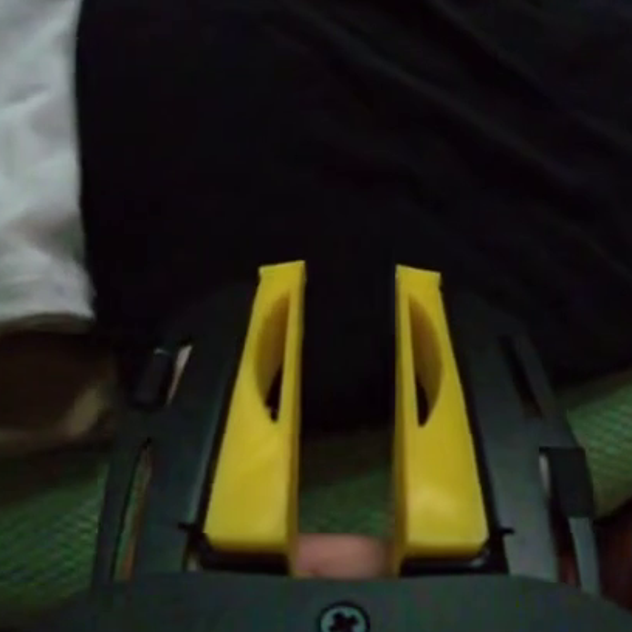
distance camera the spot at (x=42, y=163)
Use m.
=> 0.195
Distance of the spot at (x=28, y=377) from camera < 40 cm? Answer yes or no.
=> yes
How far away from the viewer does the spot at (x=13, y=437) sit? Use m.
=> 0.202
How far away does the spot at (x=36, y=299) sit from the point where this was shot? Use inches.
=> 6.9
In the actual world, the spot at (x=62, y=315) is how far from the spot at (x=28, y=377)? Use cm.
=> 5.5
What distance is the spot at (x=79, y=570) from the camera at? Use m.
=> 0.227
